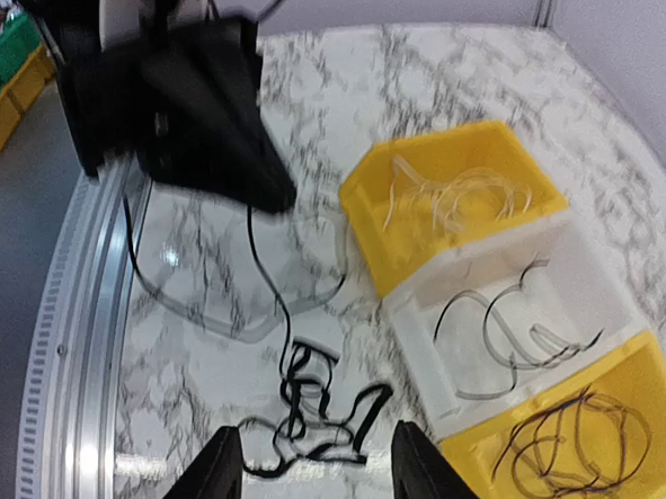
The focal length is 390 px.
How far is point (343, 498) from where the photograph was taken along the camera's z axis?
253 mm

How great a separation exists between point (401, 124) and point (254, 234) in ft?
0.767

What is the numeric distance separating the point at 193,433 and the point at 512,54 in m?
0.707

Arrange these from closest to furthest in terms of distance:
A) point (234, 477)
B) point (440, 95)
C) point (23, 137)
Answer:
point (234, 477) < point (440, 95) < point (23, 137)

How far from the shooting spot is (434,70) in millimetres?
537

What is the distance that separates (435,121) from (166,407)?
17.42 inches

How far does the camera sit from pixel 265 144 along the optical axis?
0.458 ft

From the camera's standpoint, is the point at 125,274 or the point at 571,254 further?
the point at 125,274

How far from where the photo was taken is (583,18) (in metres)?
0.540

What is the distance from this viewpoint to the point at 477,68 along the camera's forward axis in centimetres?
54.0

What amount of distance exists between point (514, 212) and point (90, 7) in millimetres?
371

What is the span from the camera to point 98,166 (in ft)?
0.518

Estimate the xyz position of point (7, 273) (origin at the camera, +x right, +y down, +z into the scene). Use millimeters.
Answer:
(-422, 32, 381)

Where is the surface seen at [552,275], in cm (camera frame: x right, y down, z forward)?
(20.8, 2.4, 32.7)

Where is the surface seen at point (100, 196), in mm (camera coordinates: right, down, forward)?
(-298, -68, 435)

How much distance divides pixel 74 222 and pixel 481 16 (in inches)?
32.55

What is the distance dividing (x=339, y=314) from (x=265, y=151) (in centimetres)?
22.0

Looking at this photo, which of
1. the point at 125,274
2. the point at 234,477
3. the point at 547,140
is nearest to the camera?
the point at 234,477

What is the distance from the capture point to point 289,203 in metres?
0.141

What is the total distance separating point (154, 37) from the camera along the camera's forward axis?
0.452ft

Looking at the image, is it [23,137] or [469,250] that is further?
[23,137]

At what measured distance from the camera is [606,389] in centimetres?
26.5

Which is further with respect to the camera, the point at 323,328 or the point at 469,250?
the point at 323,328
